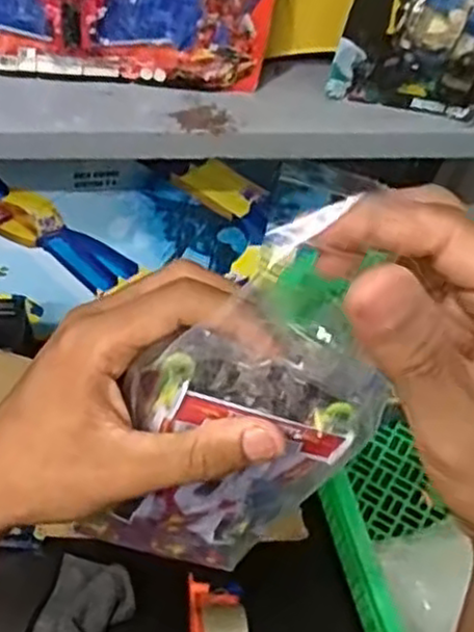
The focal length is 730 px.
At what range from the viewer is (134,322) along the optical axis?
0.286 meters

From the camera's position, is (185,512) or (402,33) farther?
(402,33)

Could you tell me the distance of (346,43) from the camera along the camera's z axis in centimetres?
73.9

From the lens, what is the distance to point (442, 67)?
74.3cm

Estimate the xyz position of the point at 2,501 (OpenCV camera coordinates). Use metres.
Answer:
(-0.097, 0.077, 0.288)

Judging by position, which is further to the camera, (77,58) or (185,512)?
(77,58)

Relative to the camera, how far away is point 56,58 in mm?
724

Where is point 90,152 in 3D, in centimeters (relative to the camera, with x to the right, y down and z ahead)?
(-14.9, -16.2, 73.8)

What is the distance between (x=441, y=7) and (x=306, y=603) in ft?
2.115

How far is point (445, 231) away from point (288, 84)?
1.821 ft

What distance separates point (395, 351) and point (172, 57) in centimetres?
56.7

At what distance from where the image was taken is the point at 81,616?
803 millimetres

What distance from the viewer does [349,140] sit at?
2.556ft

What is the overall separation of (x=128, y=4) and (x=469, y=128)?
1.164ft

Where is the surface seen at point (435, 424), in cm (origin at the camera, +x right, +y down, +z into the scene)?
(5.9, 3.4, 23.3)

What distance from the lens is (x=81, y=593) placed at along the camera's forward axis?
820mm

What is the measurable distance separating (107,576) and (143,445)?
1.997 ft

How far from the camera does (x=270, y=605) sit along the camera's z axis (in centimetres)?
86.5

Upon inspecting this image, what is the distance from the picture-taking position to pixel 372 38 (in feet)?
2.387

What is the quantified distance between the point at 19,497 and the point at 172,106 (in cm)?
55.1
